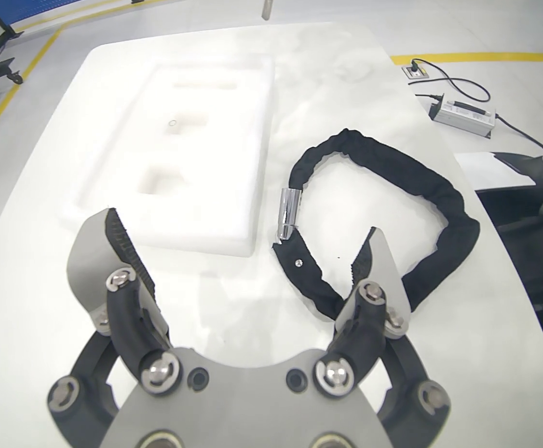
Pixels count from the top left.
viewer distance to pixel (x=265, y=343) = 20 cm
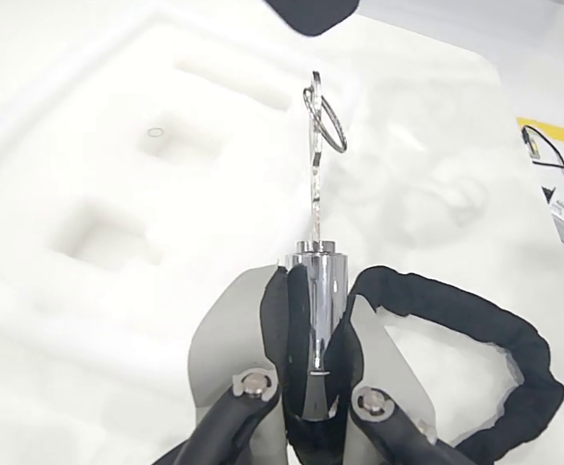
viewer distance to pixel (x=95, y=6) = 42 cm
